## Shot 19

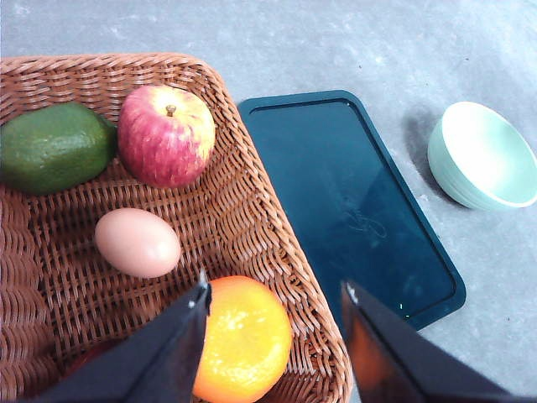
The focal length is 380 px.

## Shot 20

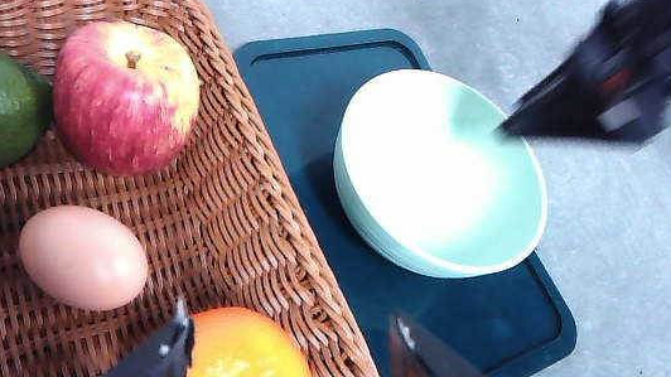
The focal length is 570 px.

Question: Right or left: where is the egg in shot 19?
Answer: left

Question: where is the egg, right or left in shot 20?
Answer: left

